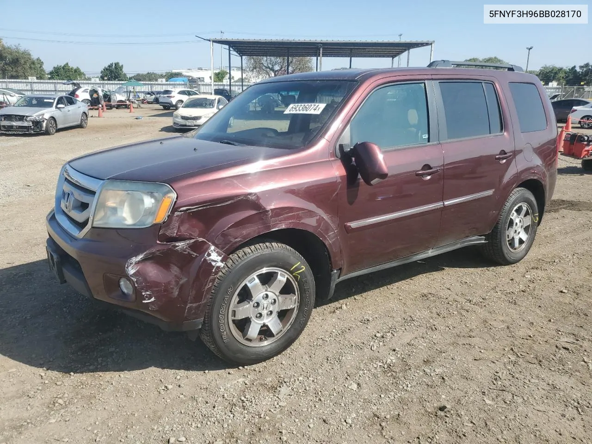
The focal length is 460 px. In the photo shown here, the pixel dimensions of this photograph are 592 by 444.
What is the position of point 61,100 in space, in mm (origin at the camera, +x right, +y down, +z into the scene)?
(-9388, -4874, 18500)

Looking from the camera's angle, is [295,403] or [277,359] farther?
[277,359]

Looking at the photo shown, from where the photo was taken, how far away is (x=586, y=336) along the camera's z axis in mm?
3455

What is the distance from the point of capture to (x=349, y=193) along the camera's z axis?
3287 mm

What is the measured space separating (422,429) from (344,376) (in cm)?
62

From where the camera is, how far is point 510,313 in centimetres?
383

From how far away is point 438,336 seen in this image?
11.3 ft

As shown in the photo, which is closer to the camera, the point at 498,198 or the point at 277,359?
the point at 277,359

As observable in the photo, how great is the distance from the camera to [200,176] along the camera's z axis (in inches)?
109

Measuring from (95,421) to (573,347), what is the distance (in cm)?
318

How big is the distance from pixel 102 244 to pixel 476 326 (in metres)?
2.78

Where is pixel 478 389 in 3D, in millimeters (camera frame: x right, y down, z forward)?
(1113, 1019, 2820)

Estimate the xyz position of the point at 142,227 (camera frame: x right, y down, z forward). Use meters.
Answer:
(-0.87, 0.03, 2.64)

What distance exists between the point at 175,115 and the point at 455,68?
16282 mm

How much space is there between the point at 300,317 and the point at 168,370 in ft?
3.09

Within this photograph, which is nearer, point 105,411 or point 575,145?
point 105,411

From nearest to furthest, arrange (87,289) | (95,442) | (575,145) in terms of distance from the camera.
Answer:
1. (95,442)
2. (87,289)
3. (575,145)

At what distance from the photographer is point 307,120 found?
3.42m

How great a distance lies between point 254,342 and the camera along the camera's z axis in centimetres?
307

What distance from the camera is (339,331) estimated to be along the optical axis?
3.53 meters

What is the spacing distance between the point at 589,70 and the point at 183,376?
3131 inches

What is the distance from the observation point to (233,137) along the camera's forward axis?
373 cm

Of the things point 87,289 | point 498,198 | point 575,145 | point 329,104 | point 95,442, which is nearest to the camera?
point 95,442
